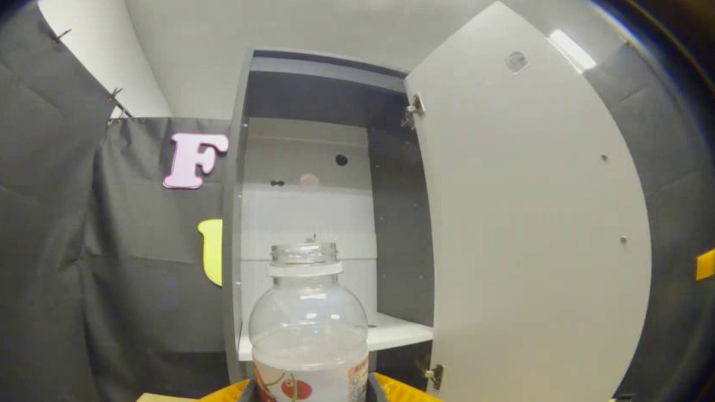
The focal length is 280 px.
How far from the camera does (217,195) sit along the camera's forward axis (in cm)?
114.6

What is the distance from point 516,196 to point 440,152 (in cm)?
20.0

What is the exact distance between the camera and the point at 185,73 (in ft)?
8.028

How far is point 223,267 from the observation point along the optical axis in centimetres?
34.1

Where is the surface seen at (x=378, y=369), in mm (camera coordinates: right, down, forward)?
(81, 499, 600)

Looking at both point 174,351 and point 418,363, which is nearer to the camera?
point 418,363

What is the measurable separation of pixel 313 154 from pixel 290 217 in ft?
0.752

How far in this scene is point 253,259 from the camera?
63.3cm

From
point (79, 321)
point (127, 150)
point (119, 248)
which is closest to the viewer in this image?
point (79, 321)

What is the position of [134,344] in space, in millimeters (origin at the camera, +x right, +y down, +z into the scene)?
(-798, 583, 612)

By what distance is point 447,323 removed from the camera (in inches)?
16.77

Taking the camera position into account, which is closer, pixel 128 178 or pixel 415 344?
pixel 415 344

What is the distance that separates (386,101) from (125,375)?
1.401 m

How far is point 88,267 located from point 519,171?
1332 mm

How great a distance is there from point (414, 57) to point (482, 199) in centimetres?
286.3

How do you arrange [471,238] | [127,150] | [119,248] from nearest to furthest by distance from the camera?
[471,238]
[119,248]
[127,150]

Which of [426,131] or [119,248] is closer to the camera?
[426,131]

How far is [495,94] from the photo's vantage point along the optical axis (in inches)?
14.80

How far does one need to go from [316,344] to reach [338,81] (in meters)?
0.622

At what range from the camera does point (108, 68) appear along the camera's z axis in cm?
131.7

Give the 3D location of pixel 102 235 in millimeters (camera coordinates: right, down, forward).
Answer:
(-1027, 119, 743)

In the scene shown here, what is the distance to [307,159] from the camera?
775 mm

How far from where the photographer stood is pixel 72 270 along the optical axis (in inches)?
21.92
